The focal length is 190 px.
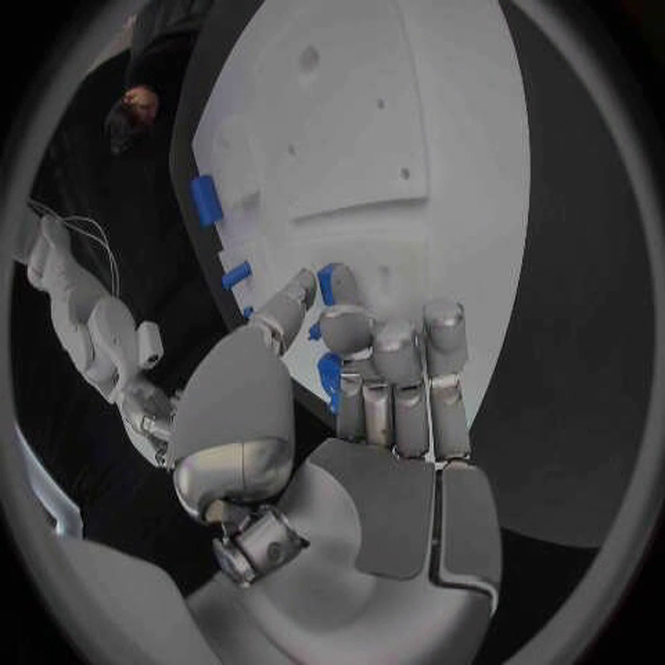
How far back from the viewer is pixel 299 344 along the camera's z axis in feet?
0.781

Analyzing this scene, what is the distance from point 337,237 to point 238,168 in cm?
12.4

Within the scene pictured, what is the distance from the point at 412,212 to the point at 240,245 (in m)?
0.206

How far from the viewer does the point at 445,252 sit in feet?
0.299

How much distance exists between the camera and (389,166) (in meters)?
0.081

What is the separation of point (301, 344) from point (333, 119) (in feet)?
0.632

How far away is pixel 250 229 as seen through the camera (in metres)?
0.184

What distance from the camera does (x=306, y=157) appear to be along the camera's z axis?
0.342 ft

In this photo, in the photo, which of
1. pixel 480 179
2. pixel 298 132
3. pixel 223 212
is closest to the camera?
pixel 480 179

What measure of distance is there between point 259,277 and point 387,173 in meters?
0.177

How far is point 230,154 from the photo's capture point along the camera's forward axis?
141 millimetres

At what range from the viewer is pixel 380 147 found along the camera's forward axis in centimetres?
7.8

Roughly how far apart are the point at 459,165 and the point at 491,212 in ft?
0.080

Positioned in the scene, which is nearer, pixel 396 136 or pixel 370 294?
pixel 396 136

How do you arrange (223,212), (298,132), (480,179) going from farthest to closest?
(223,212), (298,132), (480,179)

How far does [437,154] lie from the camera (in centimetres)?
7.0

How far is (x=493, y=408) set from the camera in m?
0.114

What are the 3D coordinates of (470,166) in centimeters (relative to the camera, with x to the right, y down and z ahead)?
(6.4, -6.3, 6.4)

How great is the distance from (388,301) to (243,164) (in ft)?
0.546

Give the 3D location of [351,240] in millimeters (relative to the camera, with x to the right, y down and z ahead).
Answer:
(10, -48, 119)

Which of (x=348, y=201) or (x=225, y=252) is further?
(x=225, y=252)

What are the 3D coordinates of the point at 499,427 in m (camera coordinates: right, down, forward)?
(0.138, 0.064, 0.117)

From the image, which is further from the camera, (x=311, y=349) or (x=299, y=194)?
(x=311, y=349)
